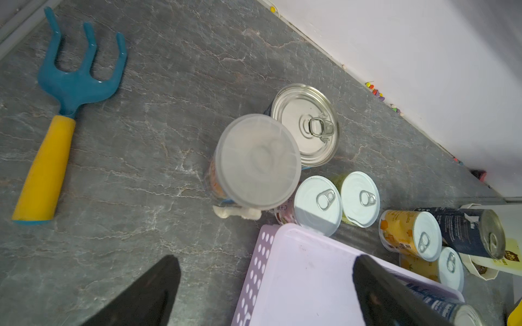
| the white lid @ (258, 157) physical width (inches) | 2.5 |
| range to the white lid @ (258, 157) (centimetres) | 13.0 |
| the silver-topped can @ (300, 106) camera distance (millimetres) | 197 |
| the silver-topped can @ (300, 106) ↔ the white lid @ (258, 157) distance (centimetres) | 9.5 |
